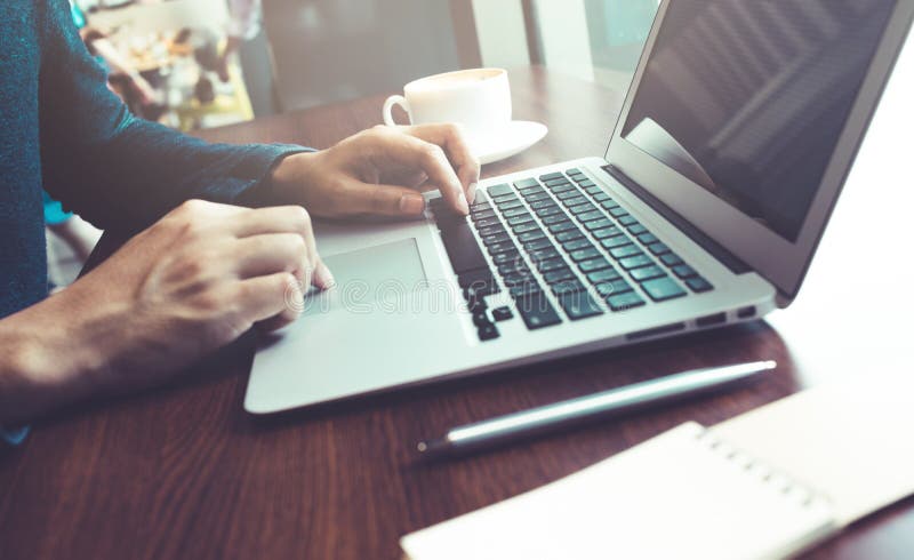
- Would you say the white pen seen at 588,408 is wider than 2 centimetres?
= No
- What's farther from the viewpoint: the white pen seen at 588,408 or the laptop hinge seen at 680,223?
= laptop hinge
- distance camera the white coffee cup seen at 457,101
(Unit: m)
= 0.666
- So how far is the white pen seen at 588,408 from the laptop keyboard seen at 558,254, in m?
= 0.118
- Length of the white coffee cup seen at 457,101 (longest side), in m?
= 0.089
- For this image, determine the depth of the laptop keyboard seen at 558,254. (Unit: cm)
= 46.4
